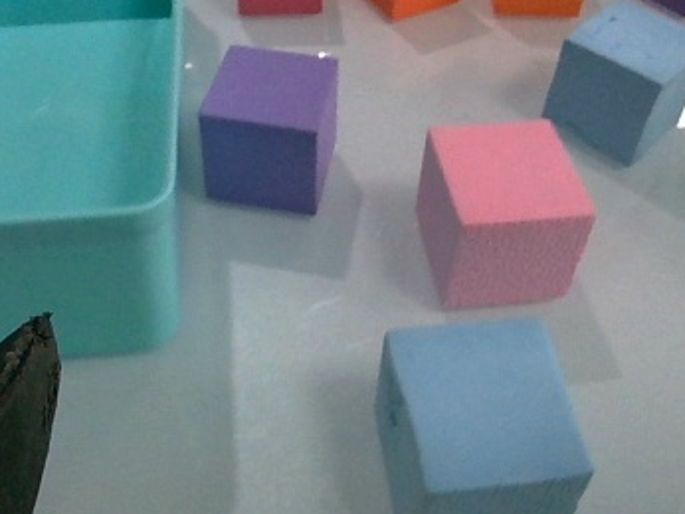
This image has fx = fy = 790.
The purple cube located at x=268, y=111 is positioned to the gripper's left.
The gap between the jaw tips and the blue block located at x=488, y=465 is about 7.0in.
Along where the gripper points, the separation between its tips and the purple cube located at x=268, y=111 is 10.0in.
